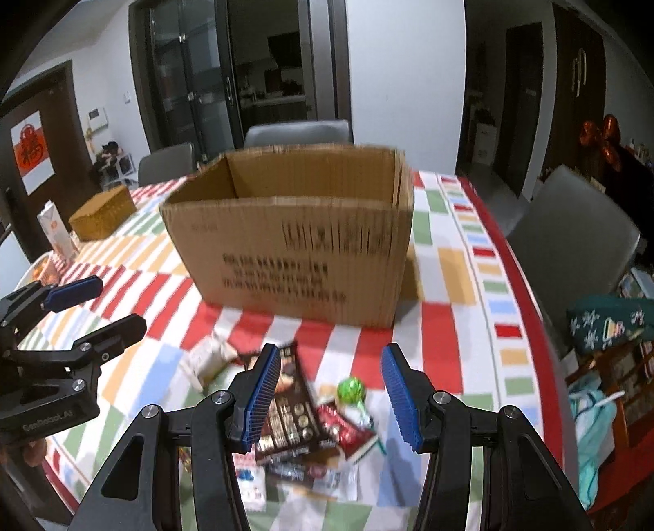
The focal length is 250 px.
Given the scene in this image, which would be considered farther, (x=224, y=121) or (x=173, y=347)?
(x=224, y=121)

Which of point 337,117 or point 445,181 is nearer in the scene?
point 445,181

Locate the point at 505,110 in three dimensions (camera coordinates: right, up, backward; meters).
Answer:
(2.228, 2.188, -2.059)

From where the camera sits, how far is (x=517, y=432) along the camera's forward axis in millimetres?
53

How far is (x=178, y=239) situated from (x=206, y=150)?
5.926ft

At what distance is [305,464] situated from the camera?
16.4cm

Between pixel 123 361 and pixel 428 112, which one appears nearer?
pixel 123 361

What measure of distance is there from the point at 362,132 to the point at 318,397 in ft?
4.47

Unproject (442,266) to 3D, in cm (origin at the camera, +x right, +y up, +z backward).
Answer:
(16.0, 2.2, -33.7)

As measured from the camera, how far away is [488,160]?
2.65m

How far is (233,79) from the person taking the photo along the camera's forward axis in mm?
1124

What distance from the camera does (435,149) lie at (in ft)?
3.85

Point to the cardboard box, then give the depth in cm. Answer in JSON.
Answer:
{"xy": [294, 245], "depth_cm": 20.0}

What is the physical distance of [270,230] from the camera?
192mm

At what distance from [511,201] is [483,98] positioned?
1647mm

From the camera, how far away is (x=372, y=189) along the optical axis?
11.83 inches

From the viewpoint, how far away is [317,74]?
113.6 centimetres

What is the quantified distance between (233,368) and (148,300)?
0.687 feet
